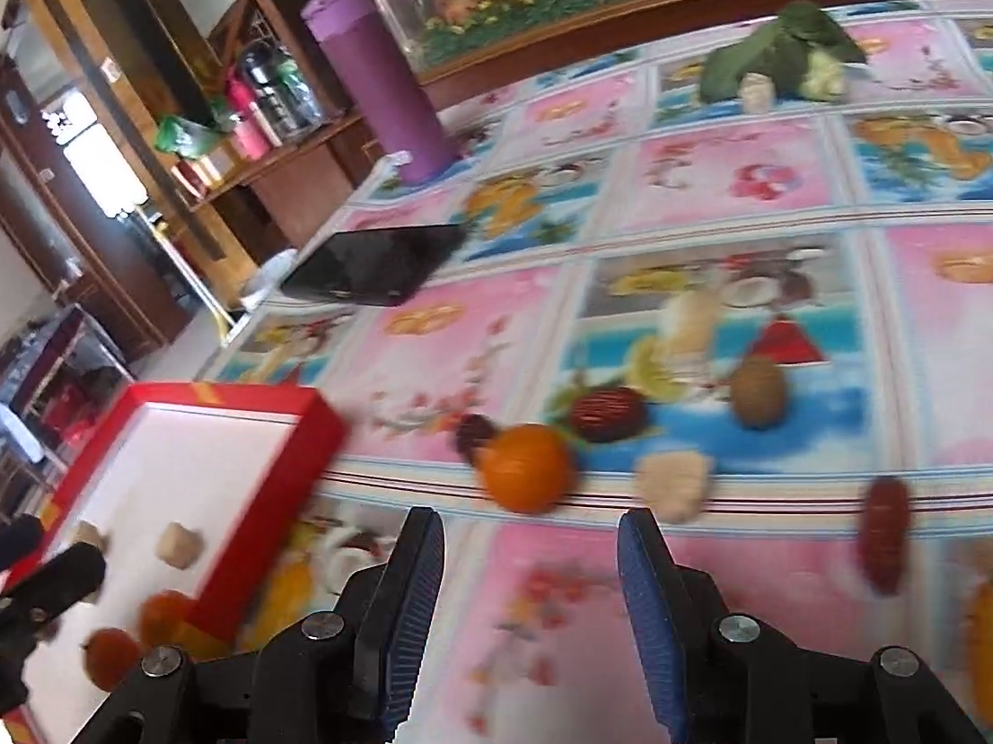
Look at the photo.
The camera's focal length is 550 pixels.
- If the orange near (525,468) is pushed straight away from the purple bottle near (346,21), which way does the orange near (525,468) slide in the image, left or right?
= right
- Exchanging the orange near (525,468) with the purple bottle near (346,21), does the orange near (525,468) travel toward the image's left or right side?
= left
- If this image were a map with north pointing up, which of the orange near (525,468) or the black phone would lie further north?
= the black phone
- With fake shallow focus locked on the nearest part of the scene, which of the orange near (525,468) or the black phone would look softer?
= the black phone
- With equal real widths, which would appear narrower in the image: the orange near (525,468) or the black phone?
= the black phone
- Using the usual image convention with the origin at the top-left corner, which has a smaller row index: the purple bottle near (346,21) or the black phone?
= the purple bottle
